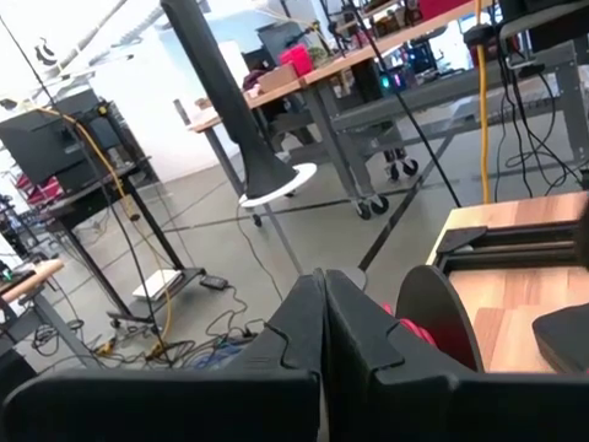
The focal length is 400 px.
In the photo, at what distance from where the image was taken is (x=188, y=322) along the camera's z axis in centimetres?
240.9

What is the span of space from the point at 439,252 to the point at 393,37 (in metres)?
1.679

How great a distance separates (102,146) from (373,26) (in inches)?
66.79

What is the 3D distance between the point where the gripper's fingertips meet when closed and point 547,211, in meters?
0.602

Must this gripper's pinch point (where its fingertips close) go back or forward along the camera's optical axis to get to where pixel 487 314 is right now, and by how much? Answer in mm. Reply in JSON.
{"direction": "forward", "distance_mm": 354}

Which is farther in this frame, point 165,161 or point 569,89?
point 165,161

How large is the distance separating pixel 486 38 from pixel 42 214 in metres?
2.392

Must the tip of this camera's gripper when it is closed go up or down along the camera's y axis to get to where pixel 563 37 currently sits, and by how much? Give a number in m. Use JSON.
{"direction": "up", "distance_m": 0.332}

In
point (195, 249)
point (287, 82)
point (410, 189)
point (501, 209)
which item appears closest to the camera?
point (501, 209)

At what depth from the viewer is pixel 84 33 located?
535.3 cm

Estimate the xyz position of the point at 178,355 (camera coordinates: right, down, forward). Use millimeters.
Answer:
(-625, 722, 2107)

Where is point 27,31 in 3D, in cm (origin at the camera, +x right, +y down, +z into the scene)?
(-354.9, -251.9, 515.9)

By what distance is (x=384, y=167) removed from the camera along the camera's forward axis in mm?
3227

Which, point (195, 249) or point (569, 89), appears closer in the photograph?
point (569, 89)

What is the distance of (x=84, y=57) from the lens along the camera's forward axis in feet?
17.777

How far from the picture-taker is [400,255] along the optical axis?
2.083 m

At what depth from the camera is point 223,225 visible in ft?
12.537

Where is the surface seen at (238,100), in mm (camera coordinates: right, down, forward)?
(-242, -519, 1707)

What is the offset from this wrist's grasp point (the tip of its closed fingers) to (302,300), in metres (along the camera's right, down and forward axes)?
(-0.006, -0.003, -0.025)

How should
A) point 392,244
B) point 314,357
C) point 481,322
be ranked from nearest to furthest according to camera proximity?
point 314,357 < point 481,322 < point 392,244

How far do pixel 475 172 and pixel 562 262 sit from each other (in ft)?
7.262

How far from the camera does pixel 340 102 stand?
8.222 ft

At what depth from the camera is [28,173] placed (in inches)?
83.88

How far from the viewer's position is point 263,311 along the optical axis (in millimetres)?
2152

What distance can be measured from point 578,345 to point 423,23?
1.767m

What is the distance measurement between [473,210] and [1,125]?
7.747 ft

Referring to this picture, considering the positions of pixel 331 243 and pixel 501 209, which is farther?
pixel 331 243
